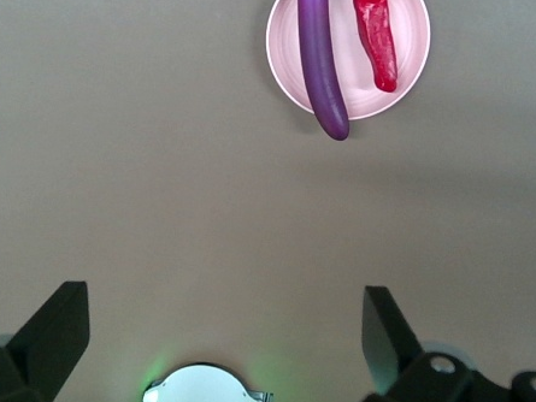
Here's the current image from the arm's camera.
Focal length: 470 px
The end effector reaches the eggplant at pixel (x=322, y=47) with its fingertips after moving 3.4 inches to the right, 5.2 inches up and 15.1 inches forward.
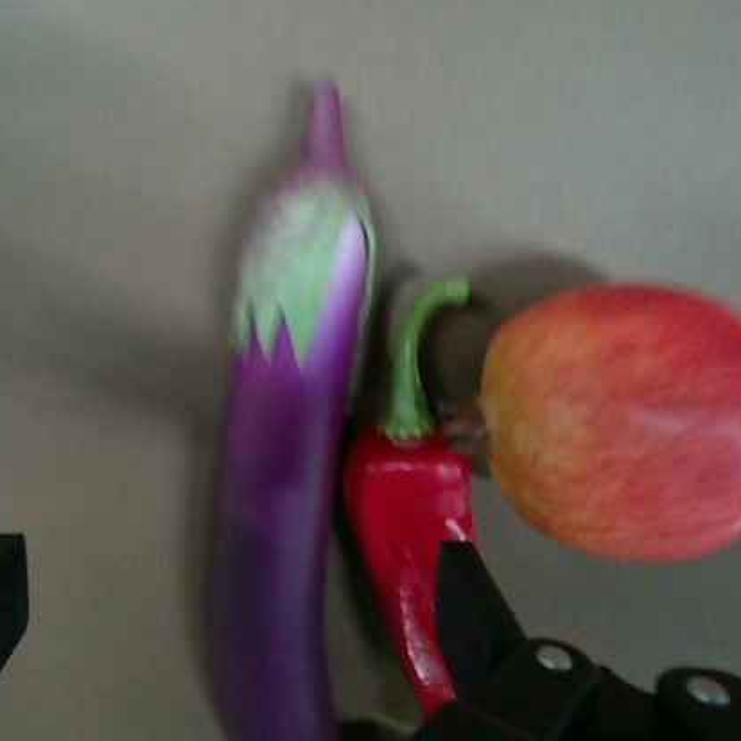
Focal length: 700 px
The end effector reaches the long glossy purple eggplant at pixel (x=289, y=474) with its fingertips after moving 0.6 inches to the right, 0.5 inches up and 1.7 inches forward.
